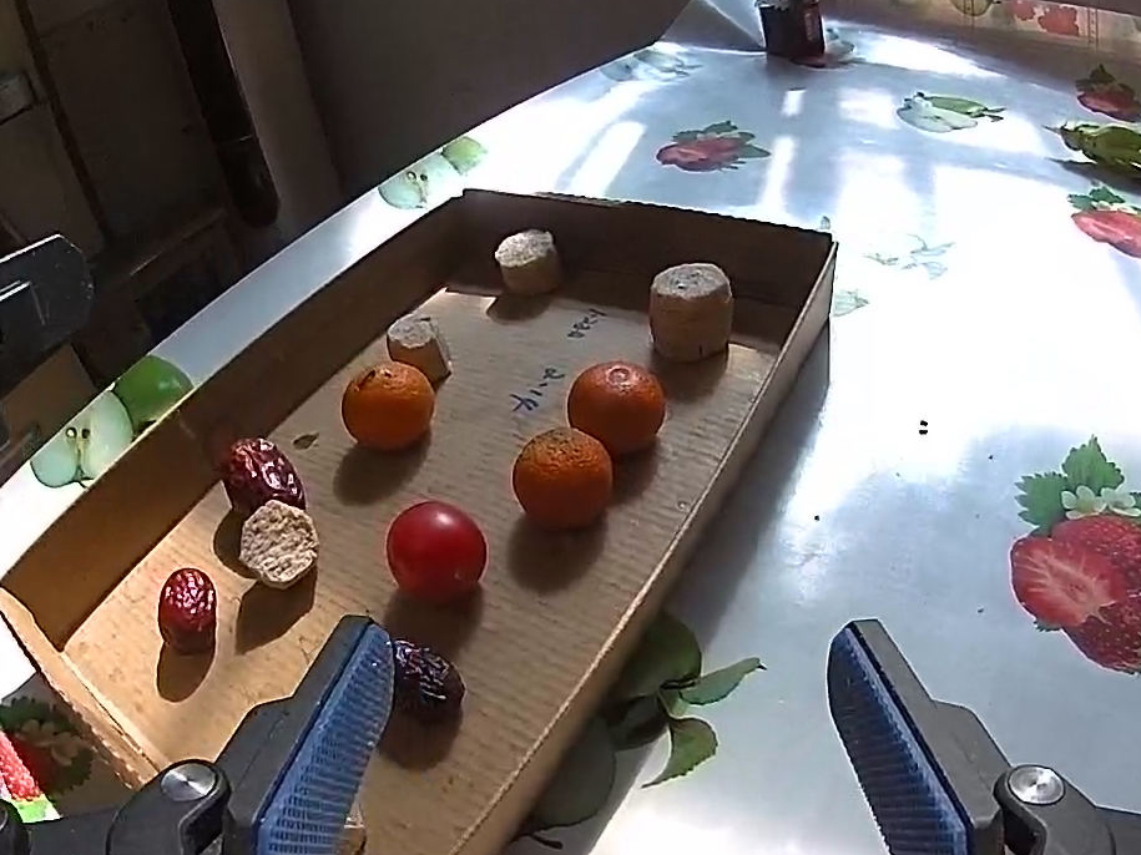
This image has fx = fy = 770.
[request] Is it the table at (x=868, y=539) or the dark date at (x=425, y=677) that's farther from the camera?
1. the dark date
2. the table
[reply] 2
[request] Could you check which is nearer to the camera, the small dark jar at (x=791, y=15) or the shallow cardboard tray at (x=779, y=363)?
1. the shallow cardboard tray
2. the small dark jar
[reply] 1
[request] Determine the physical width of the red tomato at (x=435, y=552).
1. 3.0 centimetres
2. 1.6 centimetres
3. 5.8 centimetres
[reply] 1
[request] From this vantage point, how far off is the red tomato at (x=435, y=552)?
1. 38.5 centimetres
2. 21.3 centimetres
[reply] 2
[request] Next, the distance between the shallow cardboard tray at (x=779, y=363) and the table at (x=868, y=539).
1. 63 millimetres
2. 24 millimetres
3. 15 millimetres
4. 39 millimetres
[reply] 1
